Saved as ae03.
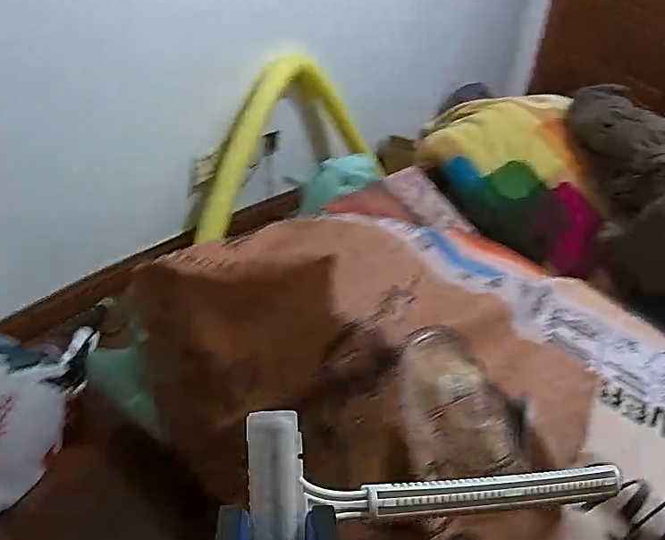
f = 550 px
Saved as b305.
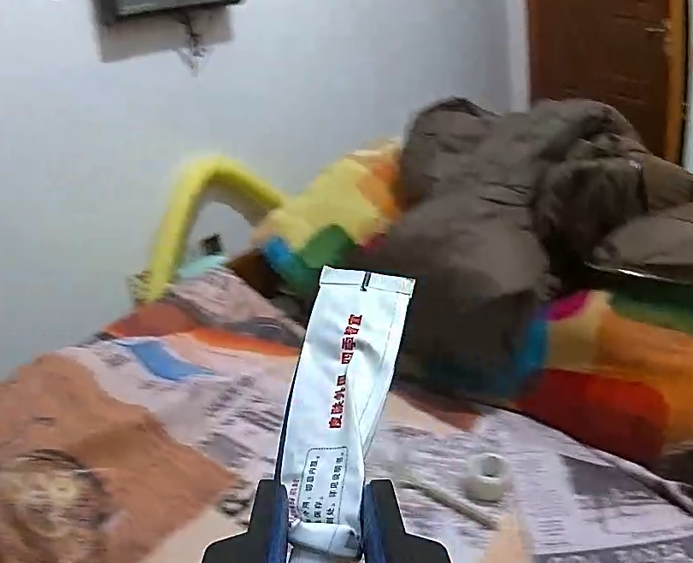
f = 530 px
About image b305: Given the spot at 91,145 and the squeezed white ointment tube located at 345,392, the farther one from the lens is the spot at 91,145.
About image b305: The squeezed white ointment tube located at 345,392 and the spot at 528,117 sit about 616 millimeters from each other.
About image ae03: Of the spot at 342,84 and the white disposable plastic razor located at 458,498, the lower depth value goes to the white disposable plastic razor located at 458,498.
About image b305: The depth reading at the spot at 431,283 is 505 millimeters.
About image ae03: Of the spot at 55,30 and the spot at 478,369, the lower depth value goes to the spot at 478,369.
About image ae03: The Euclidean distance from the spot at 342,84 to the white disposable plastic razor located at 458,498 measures 1669 millimeters.
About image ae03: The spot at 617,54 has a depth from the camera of 2574 millimeters.
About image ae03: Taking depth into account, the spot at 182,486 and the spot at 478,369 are 593 millimeters apart.
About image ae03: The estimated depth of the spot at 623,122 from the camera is 843 millimeters.
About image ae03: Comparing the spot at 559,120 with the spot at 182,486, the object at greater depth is the spot at 559,120.
